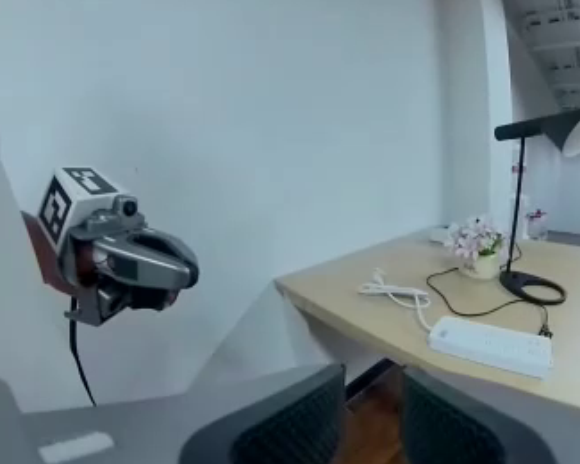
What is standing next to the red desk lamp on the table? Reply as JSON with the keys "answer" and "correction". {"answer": "a pot of pale pink and white flowers", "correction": "the desk lamp is black, not red"}
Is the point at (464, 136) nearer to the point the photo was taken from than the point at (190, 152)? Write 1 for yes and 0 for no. 0
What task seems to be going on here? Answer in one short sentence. It may be a task of plugging in or arranging cords on the desk, though nothing has clearly begun.
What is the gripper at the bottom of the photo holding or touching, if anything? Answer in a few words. Nothing, as far as can be seen.
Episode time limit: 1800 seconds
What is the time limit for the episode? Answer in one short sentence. The episode time limit is 1800 seconds.
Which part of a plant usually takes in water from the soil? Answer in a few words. The roots.
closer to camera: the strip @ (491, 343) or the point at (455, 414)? That's the point at (455, 414).
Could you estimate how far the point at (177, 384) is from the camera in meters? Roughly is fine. Somewhere near 0.80 m.
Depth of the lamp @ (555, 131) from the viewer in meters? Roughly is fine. 0.38 m or so.
